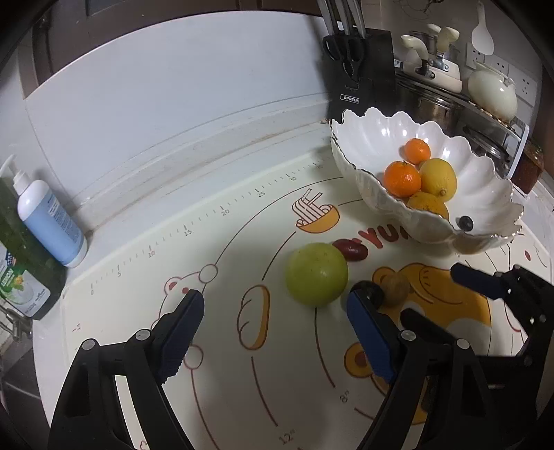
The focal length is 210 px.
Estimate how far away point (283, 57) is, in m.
0.282
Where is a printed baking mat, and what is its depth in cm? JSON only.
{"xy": [221, 249], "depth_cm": 20.7}
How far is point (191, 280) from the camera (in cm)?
18.6
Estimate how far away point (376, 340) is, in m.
0.075
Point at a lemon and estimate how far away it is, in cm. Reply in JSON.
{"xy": [439, 179], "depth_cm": 18.3}
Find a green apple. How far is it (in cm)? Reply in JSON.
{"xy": [316, 274], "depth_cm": 13.8}
